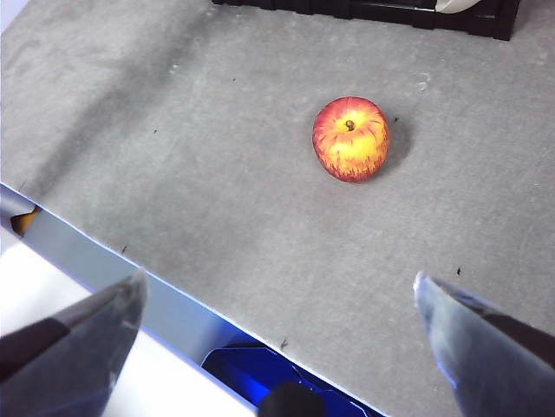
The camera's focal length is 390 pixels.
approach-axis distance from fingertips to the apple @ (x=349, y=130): 236 mm
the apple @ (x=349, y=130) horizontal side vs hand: Right
